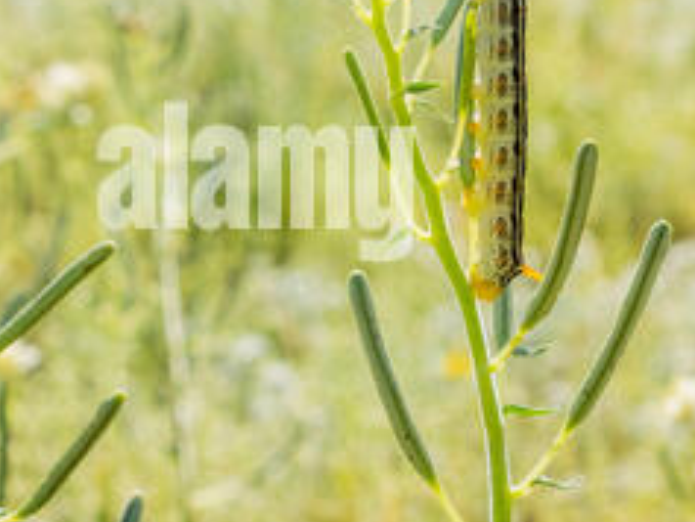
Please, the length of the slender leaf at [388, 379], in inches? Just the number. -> 1.7
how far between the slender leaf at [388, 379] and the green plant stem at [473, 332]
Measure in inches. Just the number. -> 0.8
